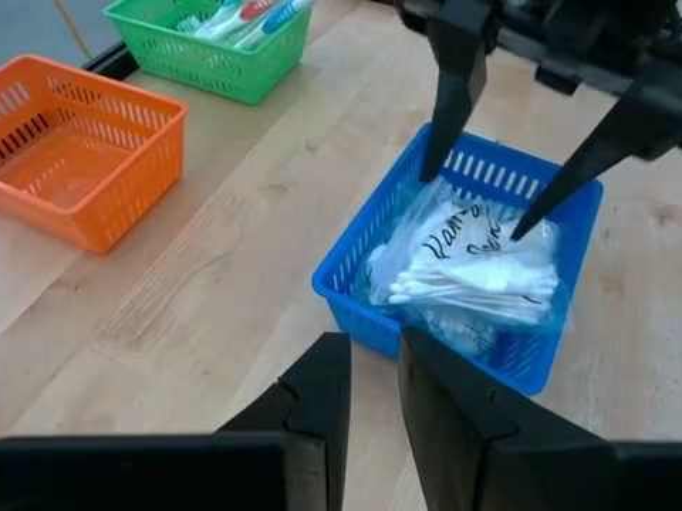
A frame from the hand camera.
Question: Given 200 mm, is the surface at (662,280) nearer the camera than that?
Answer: No.

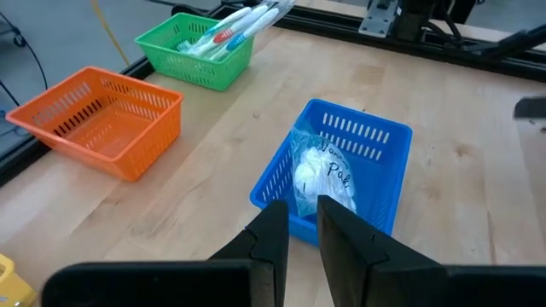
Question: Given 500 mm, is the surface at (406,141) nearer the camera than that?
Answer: Yes.

